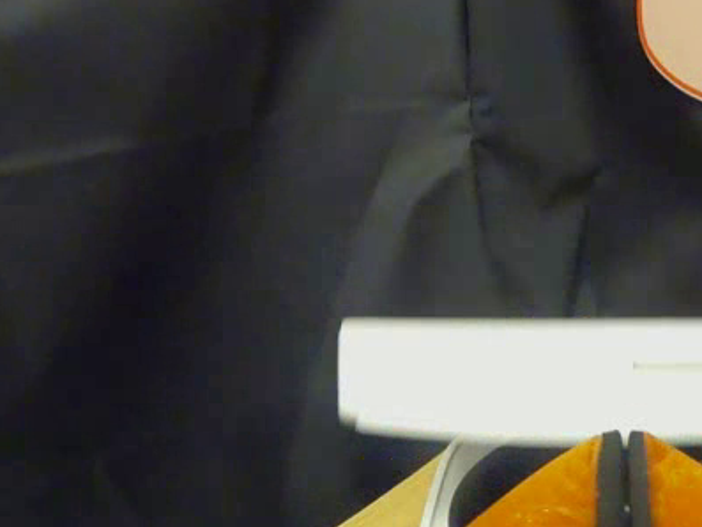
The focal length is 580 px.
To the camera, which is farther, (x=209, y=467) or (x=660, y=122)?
(x=209, y=467)

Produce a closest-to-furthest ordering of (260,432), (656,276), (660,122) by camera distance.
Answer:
(660,122) < (656,276) < (260,432)

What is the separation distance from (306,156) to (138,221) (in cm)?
22.3

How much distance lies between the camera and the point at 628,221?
66.3 cm

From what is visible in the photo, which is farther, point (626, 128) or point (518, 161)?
point (518, 161)

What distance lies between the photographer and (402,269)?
2.445 ft

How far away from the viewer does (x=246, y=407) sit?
714 mm

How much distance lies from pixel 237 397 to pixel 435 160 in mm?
433

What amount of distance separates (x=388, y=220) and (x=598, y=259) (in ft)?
1.00

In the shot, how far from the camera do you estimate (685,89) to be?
0.49 m

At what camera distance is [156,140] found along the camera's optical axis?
58.1 centimetres

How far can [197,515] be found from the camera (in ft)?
2.37

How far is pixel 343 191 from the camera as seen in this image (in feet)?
2.32

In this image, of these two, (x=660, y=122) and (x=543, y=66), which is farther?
(x=543, y=66)

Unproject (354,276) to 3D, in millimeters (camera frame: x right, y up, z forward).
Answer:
(4, -19, 735)

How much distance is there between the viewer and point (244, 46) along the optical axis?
1.975 feet

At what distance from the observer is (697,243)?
568 millimetres

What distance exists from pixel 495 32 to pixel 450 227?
0.31 meters

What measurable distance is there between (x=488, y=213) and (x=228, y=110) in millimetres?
389

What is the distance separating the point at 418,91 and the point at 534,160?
0.628 ft

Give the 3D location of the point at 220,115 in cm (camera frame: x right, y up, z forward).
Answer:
(-15.8, 17.3, 61.0)

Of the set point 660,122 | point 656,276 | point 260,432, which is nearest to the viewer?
point 660,122

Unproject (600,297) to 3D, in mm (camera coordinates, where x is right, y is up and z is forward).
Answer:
(359, -62, 765)
